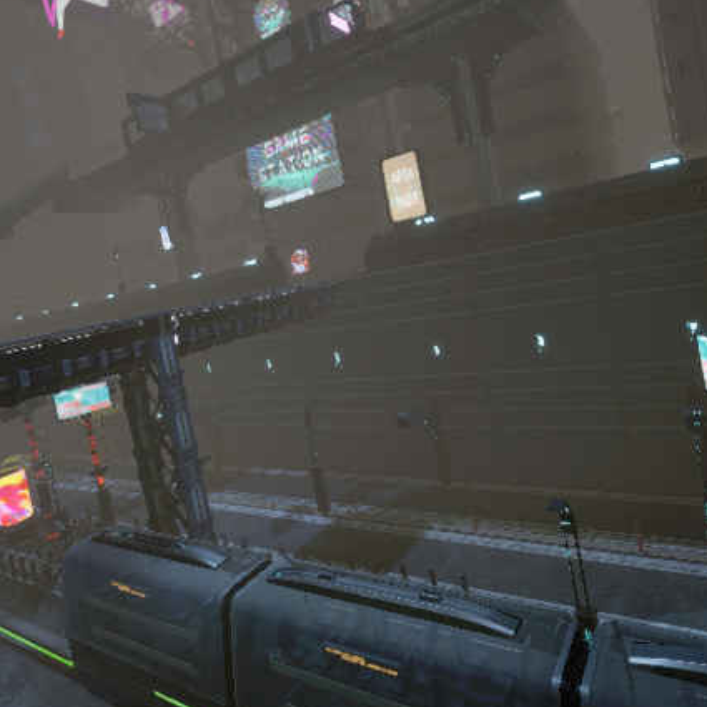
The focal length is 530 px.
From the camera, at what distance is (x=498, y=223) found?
2572 cm

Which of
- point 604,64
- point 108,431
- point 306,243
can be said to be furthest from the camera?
point 604,64

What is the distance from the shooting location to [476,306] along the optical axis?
88.2 feet

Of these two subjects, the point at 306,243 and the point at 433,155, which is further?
the point at 306,243

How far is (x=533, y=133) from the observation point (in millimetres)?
34378

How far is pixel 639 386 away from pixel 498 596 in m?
10.9

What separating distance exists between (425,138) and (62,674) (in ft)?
117

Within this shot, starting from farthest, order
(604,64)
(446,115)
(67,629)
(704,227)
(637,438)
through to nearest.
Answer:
(604,64)
(446,115)
(637,438)
(704,227)
(67,629)

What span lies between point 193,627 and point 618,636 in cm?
1250

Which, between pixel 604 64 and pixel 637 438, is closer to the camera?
pixel 637 438

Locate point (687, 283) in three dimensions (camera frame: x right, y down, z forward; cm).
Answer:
(1375, -300, 2195)

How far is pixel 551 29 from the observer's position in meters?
31.0

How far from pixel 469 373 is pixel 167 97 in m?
28.6

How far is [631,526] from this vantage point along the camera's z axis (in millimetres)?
22655

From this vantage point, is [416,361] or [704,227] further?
[416,361]

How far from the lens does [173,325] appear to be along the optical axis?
21488 millimetres

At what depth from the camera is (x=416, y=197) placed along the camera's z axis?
126 feet

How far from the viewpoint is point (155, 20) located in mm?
55360

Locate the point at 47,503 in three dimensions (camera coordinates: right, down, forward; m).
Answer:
(-17.38, 8.27, 31.10)

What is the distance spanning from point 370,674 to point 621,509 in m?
16.1

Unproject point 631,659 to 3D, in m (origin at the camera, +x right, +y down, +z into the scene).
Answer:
(4.63, 5.02, 9.65)

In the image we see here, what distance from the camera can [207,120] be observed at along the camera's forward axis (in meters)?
34.6

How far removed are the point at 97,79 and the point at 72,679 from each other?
64882 millimetres
